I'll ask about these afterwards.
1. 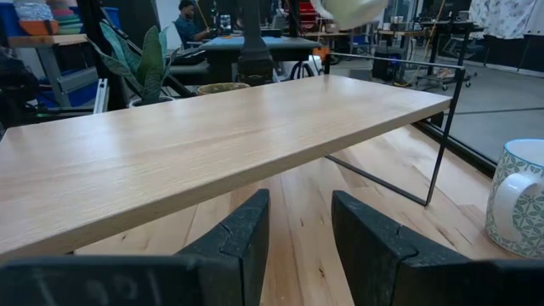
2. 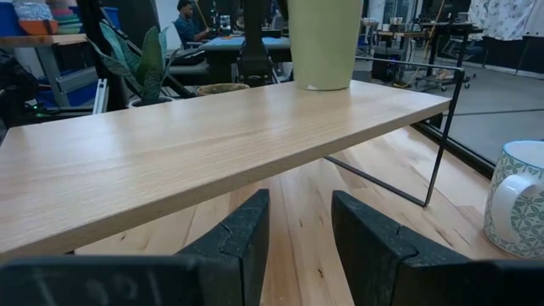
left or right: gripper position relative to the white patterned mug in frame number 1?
left
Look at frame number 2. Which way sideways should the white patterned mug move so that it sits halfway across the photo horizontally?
left
